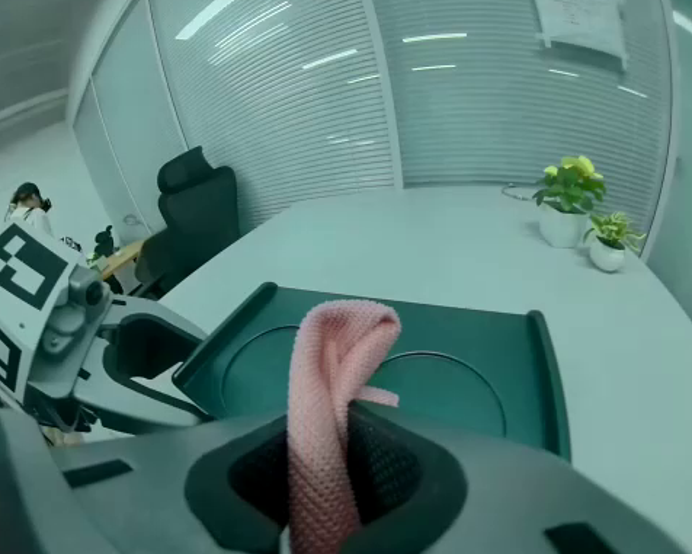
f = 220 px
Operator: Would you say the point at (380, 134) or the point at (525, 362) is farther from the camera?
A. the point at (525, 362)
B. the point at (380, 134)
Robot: B
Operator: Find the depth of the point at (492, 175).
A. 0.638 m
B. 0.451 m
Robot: A
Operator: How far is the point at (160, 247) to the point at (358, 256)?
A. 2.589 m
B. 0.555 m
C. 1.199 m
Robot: C
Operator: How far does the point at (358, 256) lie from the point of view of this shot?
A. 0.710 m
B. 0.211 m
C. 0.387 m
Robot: C
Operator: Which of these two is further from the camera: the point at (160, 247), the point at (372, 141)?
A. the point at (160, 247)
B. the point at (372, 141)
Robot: A
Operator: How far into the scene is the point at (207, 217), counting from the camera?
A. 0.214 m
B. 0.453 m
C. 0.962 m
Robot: C
